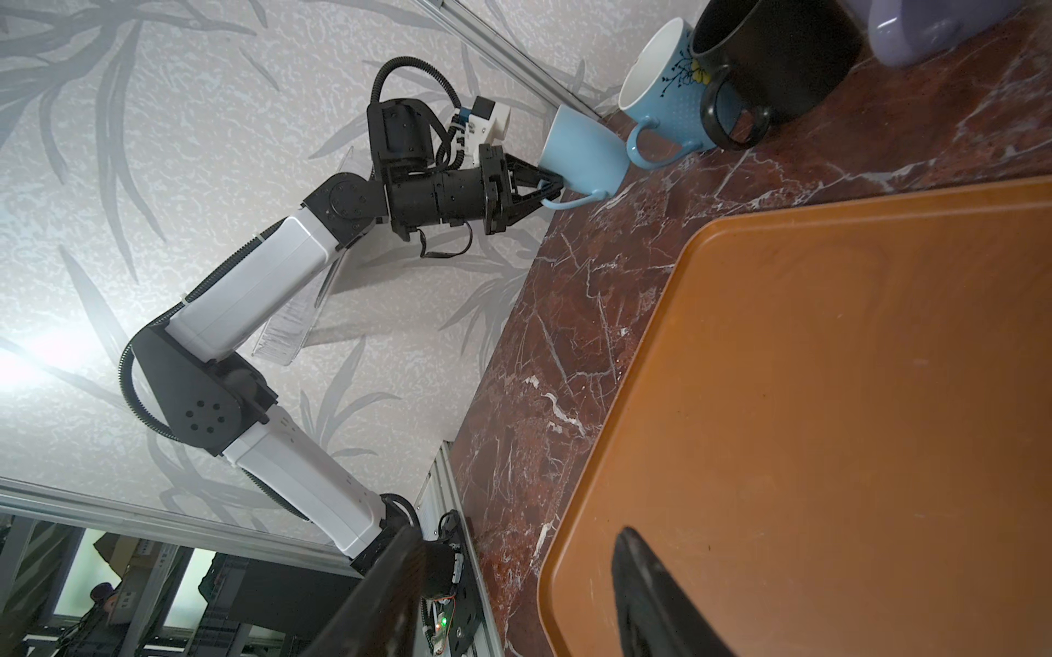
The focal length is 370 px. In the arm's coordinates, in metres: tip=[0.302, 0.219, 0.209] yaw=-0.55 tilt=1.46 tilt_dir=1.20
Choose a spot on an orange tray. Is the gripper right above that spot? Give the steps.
Orange tray: at (823, 453)
Going straight down, the gripper lands at: (887, 652)
Offset right in the picture ≈ 0.026 m (measured in the arm's xy plane; from this camera angle, the point appears left of the landing spot)
Offset up in the picture ≈ 0.078 m
Picture right, in the arm's axes = (cos(yaw), sin(yaw)) = (cos(-0.55), sin(-0.55)) = (0.853, -0.523)
Picture up, in the arm's axes = (-sin(yaw), cos(yaw)) = (0.523, 0.853)
Move = offset right * picture right + offset up * picture up = 0.026 * (0.853, -0.523) + 0.078 * (0.523, 0.853) = (0.063, 0.053) m
Target = tip + move = (0.302, 0.219) + (0.063, 0.053) = (0.365, 0.272) m
Distance to move = sqrt(0.063^2 + 0.053^2) = 0.082 m
Lined up (within 0.02 m)? 0.082 >= 0.02, so no
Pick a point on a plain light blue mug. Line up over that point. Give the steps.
Plain light blue mug: at (582, 154)
Going straight down, the gripper lands at: (887, 652)
Offset right in the picture ≈ 0.027 m (measured in the arm's xy plane; from this camera angle, the point appears left of the landing spot)
Offset up in the picture ≈ 0.424 m
Picture right, in the arm's axes = (cos(yaw), sin(yaw)) = (cos(-0.55), sin(-0.55)) = (0.853, -0.523)
Picture up, in the arm's axes = (-sin(yaw), cos(yaw)) = (0.523, 0.853)
Move = offset right * picture right + offset up * picture up = 0.027 * (0.853, -0.523) + 0.424 * (0.523, 0.853) = (0.245, 0.348) m
Target = tip + move = (0.302, 0.219) + (0.245, 0.348) = (0.547, 0.567) m
Distance to move = sqrt(0.245^2 + 0.348^2) = 0.426 m
Lined up already (within 0.02 m)? 0.426 >= 0.02, so no
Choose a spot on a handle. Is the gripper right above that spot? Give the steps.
Handle: at (761, 113)
Going straight down, the gripper lands at: (887, 652)
Offset right in the picture ≈ 0.148 m (measured in the arm's xy plane; from this camera angle, the point appears left of the landing spot)
Offset up in the picture ≈ 0.315 m
Picture right, in the arm's axes = (cos(yaw), sin(yaw)) = (cos(-0.55), sin(-0.55)) = (0.853, -0.523)
Picture up, in the arm's axes = (-sin(yaw), cos(yaw)) = (0.523, 0.853)
Move = offset right * picture right + offset up * picture up = 0.148 * (0.853, -0.523) + 0.315 * (0.523, 0.853) = (0.291, 0.191) m
Target = tip + move = (0.302, 0.219) + (0.291, 0.191) = (0.593, 0.410) m
Distance to move = sqrt(0.291^2 + 0.191^2) = 0.348 m
Lined up (within 0.02 m)? 0.348 >= 0.02, so no
